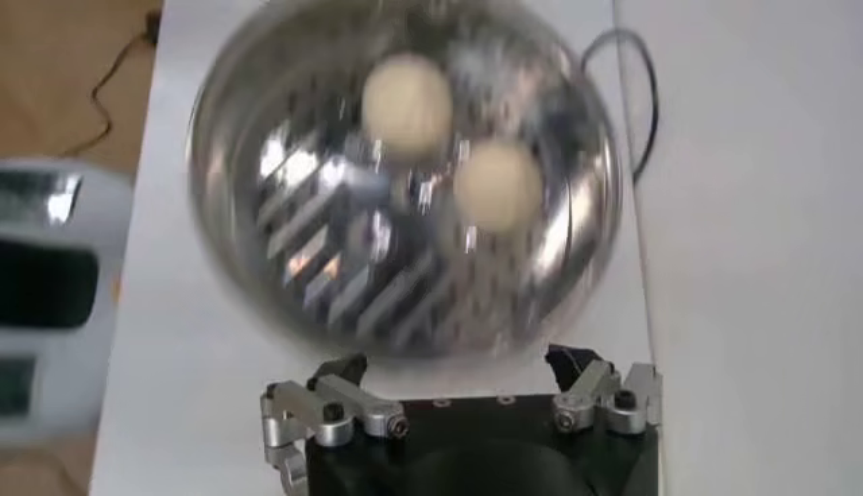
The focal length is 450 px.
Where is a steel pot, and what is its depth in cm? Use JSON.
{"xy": [339, 258], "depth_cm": 34.8}
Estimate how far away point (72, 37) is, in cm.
121.9
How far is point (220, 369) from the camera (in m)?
0.450
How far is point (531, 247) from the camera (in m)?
0.371
